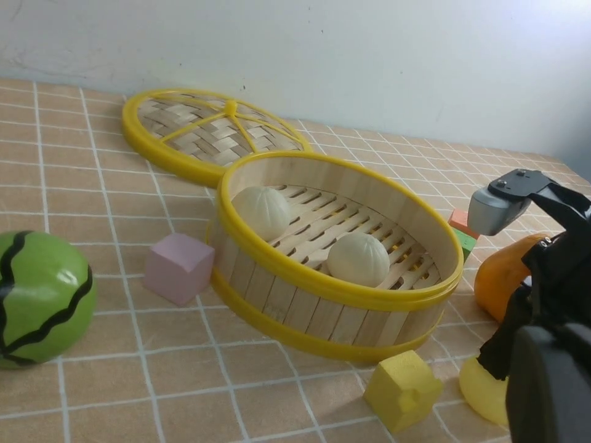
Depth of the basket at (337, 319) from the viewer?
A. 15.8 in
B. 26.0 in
A. 15.8 in
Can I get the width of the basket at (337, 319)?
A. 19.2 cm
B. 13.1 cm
A. 19.2 cm
